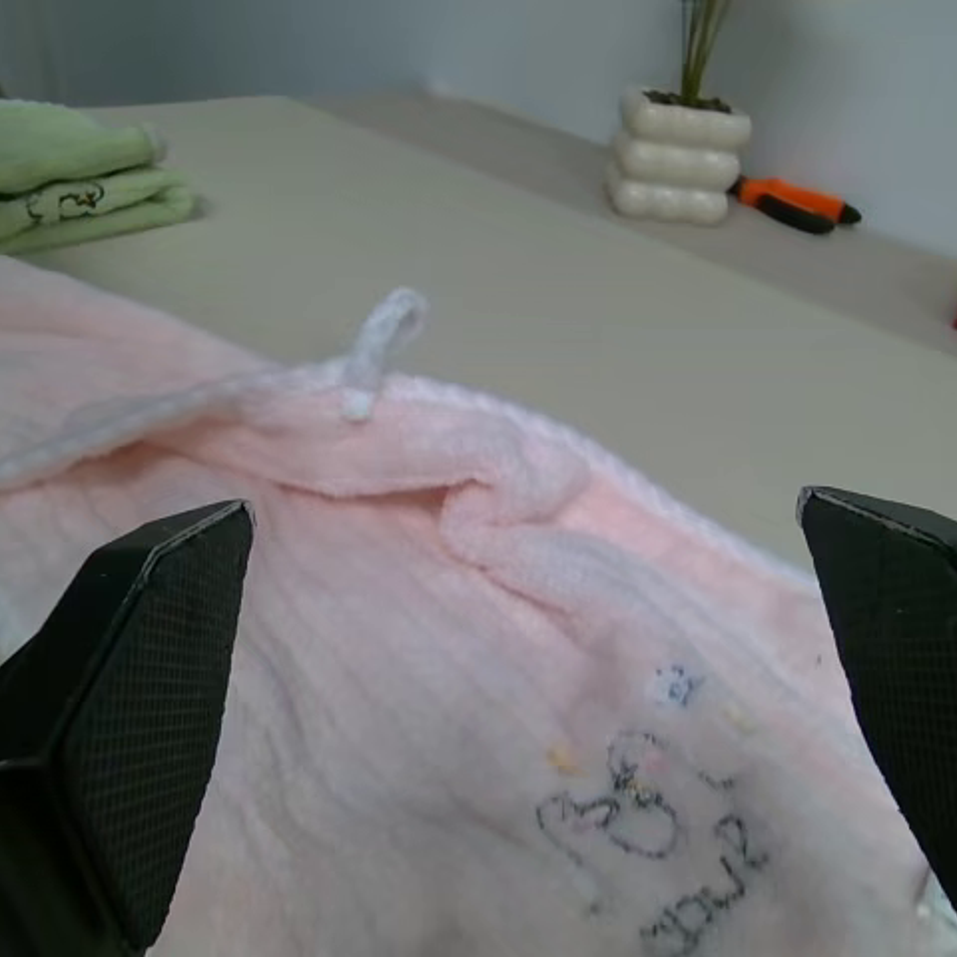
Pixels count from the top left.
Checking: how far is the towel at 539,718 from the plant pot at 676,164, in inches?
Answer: 20.1
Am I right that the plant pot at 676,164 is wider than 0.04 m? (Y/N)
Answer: Y
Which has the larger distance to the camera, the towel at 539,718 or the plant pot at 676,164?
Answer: plant pot
